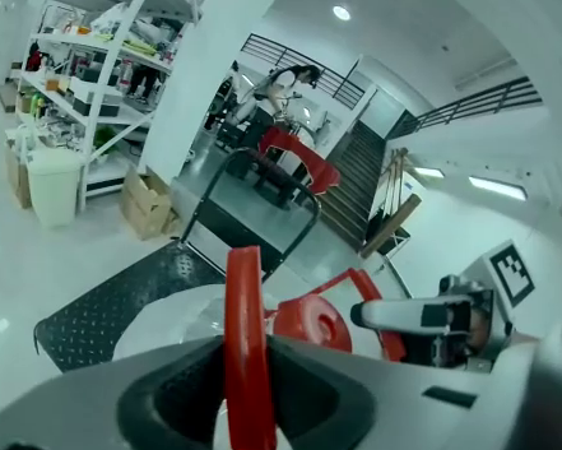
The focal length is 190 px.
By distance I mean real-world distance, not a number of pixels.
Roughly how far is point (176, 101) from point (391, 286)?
376.7cm

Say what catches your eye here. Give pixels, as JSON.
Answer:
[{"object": "cap", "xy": [312, 324]}]

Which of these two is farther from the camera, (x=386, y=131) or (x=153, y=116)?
(x=386, y=131)

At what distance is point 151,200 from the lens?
0.94 m

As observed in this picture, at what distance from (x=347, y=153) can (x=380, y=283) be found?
3.13 meters

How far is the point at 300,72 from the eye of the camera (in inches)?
73.03

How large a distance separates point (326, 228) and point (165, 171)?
2383 mm

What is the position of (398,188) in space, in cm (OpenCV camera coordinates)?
(223.9, -72.0, 351.5)

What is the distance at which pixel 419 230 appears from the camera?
399.9cm

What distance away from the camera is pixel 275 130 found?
1.93 m

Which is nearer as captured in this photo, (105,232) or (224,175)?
(105,232)

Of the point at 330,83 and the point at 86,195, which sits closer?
the point at 86,195

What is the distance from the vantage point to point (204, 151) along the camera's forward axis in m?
2.47

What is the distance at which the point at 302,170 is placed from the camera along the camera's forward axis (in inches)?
92.43

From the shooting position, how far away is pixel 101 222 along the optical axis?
35.95 inches

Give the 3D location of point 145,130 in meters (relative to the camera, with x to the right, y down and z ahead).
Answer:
(-1.136, -0.866, 1.351)

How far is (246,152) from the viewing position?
84.4 cm

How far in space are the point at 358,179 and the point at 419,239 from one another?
1824mm
